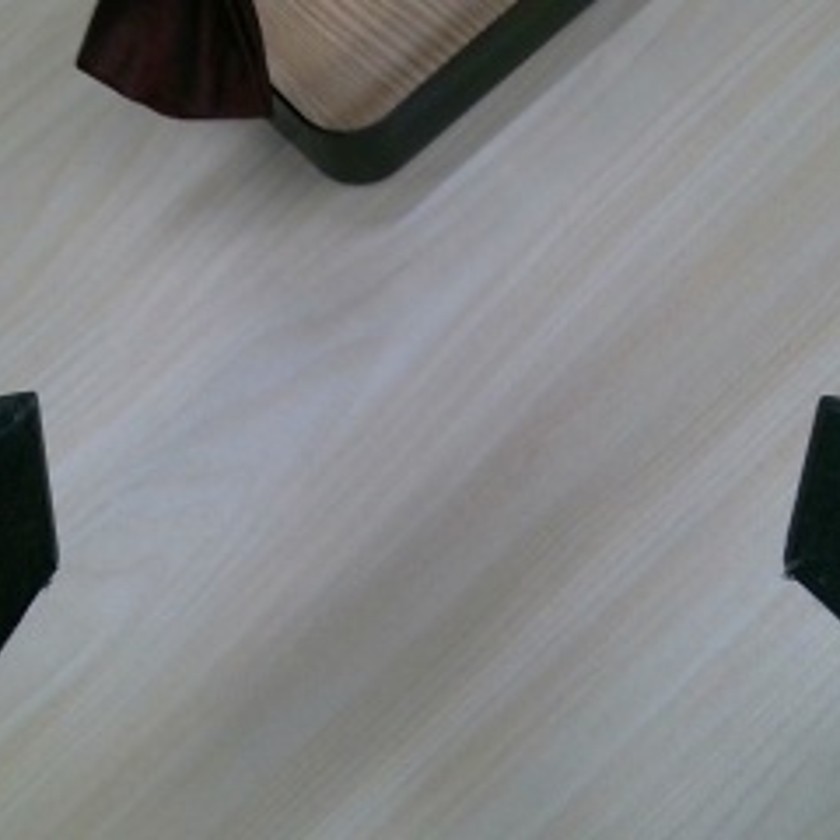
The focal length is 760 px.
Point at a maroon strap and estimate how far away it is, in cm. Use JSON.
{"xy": [173, 50], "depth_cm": 21.0}
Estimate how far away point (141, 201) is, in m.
0.264
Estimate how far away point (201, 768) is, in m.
0.215
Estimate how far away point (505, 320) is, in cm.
23.5
